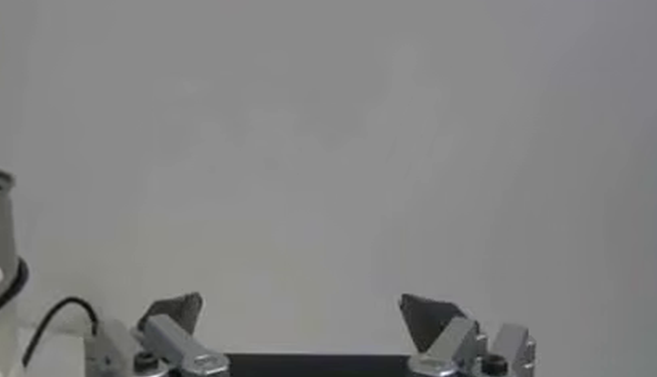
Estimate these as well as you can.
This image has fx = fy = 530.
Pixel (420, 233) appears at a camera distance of 49.1 centimeters.
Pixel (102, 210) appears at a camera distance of 56.3 centimeters.
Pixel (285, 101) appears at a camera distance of 49.5 centimeters.
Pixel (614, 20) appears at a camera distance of 42.7 centimeters.
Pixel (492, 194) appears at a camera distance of 47.1 centimeters.
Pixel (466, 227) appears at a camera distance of 48.1 centimeters.
